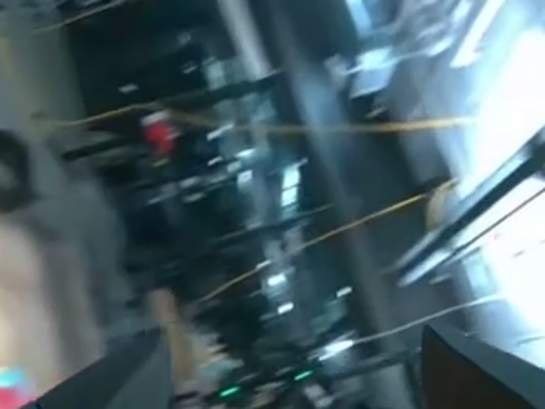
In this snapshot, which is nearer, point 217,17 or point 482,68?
point 482,68

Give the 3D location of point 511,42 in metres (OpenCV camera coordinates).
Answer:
(1.414, -0.954, 3.618)

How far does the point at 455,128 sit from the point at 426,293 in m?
1.30

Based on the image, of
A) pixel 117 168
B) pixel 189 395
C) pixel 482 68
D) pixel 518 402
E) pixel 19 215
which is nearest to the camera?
pixel 518 402

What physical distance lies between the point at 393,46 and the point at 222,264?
91.79 inches

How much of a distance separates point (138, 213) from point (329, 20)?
244.0 cm

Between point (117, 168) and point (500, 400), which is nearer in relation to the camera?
point (500, 400)

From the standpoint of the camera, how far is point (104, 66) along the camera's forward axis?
5.56m

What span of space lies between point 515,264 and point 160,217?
112.15 inches

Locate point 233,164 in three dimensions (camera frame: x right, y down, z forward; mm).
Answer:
(-348, -341, 5184)

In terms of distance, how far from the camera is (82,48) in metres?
5.63

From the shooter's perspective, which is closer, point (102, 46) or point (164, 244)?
point (164, 244)

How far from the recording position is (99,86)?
5.51m

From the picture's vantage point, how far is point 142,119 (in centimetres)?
531.1

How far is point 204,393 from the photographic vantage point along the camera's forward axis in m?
2.00

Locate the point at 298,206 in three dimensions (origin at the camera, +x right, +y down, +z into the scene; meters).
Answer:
(0.216, 0.022, 5.013)

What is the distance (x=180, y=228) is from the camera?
507.2cm

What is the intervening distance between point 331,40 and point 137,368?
557.0 centimetres

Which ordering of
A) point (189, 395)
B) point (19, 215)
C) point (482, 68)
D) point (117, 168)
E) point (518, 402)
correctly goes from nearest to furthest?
point (518, 402) < point (19, 215) < point (189, 395) < point (482, 68) < point (117, 168)

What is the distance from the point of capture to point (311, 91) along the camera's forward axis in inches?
209.00

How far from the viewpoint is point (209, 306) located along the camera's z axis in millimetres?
4842

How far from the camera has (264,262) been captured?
4898 millimetres

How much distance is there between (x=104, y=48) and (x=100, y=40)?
3.33 inches
